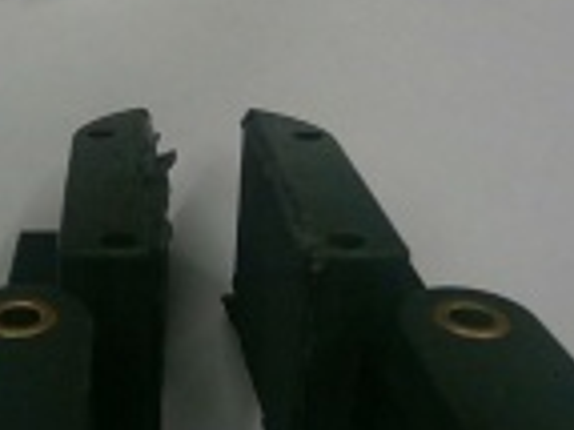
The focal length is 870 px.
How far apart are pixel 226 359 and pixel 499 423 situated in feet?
0.141

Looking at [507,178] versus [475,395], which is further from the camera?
[507,178]

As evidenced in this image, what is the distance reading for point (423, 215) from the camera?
12.2cm

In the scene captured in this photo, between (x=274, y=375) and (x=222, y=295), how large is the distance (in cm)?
1.9

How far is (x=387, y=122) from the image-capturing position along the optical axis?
0.419 ft

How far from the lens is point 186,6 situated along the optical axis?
0.130 meters

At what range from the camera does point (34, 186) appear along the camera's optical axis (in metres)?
0.112

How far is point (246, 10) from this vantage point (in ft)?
0.433

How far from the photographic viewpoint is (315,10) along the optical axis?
13.4 cm

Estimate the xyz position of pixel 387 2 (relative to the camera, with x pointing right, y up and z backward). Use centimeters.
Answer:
(1.5, 3.2, -13.8)

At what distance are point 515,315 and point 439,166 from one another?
0.168 feet

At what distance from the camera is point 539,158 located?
130 mm

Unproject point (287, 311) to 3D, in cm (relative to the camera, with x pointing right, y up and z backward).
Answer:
(0.0, -0.9, -8.3)

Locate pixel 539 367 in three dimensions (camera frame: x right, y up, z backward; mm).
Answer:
(19, -12, -71)

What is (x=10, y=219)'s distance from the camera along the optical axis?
0.110 metres

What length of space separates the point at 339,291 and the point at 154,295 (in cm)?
1.6

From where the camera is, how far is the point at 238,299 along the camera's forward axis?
0.100 metres

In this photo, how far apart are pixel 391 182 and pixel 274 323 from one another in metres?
0.042

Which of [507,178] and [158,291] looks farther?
[507,178]
